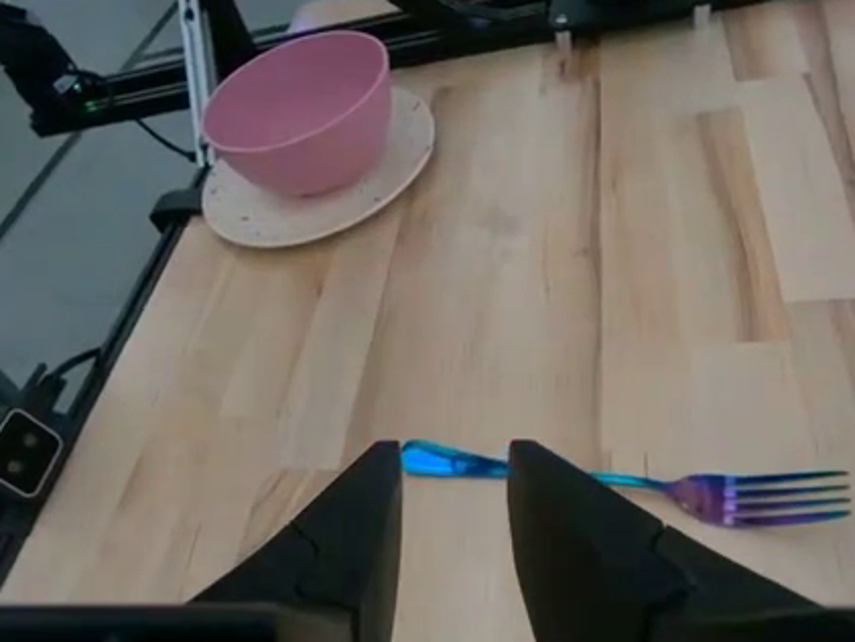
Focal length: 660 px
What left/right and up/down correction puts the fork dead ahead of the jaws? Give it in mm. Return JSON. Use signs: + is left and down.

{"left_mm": -152, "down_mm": 107}

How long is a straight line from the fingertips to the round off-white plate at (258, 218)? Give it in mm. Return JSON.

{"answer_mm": 450}

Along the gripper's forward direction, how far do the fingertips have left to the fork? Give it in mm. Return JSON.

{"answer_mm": 156}

